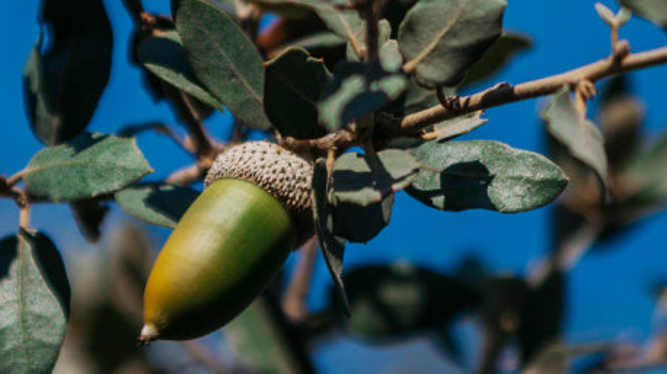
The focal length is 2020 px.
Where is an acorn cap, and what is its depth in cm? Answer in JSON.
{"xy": [273, 178], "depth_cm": 24.7}
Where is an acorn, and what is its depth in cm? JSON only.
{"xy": [229, 240], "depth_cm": 24.0}
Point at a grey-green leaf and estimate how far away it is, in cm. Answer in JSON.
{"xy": [21, 309], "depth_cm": 25.6}
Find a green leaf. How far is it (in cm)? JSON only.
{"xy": [67, 54], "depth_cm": 27.3}
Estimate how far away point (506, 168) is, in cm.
23.8
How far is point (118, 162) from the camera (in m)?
0.255
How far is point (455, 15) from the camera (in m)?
0.239
